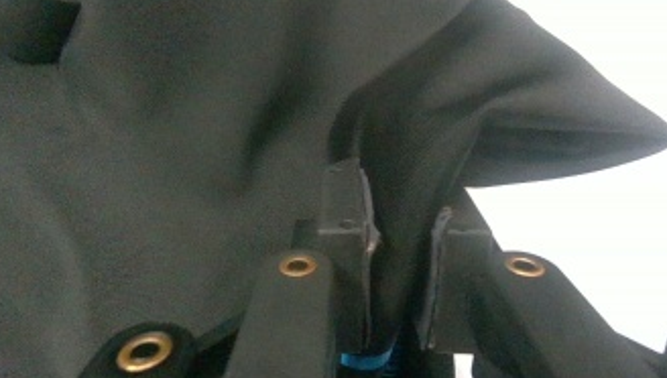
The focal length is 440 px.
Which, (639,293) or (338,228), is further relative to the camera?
(639,293)

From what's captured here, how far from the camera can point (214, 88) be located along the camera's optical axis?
0.130 meters

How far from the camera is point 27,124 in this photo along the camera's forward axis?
161mm

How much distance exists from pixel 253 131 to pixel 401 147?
0.047 meters

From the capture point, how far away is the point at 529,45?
94 millimetres

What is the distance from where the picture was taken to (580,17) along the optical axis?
292 millimetres

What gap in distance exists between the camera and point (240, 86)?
0.413 ft

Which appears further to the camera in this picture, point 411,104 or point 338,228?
point 411,104

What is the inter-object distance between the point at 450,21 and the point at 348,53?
2.6 cm

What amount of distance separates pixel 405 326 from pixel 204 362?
0.041 m

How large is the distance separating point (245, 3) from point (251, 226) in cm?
6.6

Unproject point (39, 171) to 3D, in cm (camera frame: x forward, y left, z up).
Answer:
(14.8, 9.8, 0.6)

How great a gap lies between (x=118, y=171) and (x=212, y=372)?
0.097 meters

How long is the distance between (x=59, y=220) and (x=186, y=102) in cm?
5.2

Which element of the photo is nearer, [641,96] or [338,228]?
[338,228]

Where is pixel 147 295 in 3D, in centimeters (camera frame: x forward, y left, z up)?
(11.8, 4.9, -2.8)

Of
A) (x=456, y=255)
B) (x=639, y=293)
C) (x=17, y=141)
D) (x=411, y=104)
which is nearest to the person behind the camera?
(x=456, y=255)

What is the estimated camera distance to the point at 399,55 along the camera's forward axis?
0.098 m

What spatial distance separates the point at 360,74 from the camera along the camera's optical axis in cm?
10.5

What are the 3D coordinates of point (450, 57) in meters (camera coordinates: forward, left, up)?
(0.096, -0.026, 0.029)

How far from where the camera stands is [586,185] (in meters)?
0.215

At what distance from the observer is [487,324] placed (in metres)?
0.068

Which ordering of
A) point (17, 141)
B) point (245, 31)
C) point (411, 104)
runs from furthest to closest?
point (17, 141), point (245, 31), point (411, 104)
